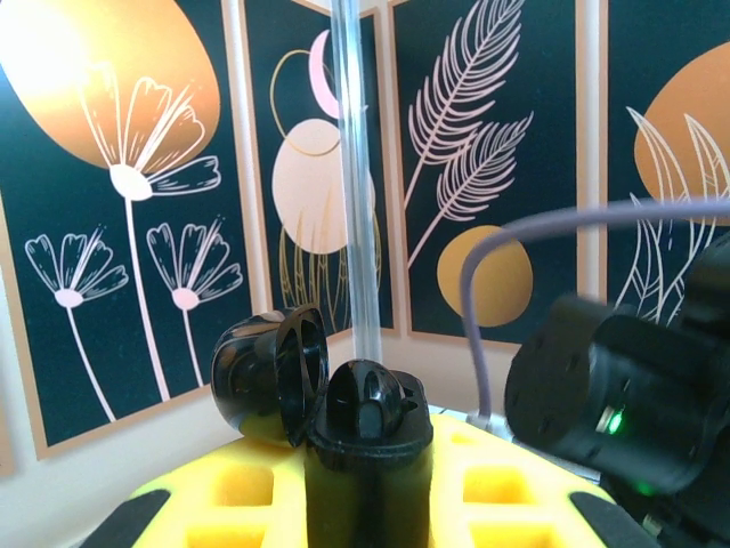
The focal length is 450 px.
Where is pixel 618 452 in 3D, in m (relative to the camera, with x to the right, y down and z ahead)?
(0.095, 0.065, 0.166)

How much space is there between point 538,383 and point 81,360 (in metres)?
0.538

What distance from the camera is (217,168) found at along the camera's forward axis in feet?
2.215

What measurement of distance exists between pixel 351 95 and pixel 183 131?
1.210 feet

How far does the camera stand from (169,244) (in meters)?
0.620

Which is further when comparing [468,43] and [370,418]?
[468,43]

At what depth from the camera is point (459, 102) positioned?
2.522ft

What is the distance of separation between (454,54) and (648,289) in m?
0.485

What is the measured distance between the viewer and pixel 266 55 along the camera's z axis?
740 mm

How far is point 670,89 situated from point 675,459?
0.602 meters

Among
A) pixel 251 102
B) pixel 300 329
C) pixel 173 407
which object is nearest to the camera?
pixel 300 329

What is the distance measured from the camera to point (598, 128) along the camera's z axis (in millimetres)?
649

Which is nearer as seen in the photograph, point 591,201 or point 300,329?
point 300,329

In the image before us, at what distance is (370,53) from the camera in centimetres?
85.8

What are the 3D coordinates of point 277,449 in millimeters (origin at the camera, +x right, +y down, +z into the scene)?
(-14, 28, 74)

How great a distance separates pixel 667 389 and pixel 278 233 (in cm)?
66.9

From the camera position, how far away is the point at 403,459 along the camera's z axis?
0.205 ft

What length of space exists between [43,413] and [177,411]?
0.167 m

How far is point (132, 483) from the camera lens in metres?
0.586

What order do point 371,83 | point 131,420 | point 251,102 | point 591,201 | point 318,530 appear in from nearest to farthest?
point 318,530, point 131,420, point 591,201, point 251,102, point 371,83

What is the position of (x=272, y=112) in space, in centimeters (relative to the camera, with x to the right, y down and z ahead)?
(-15.2, -27.5, 75.5)

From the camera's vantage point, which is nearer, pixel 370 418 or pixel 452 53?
pixel 370 418

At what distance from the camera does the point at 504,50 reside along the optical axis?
709mm
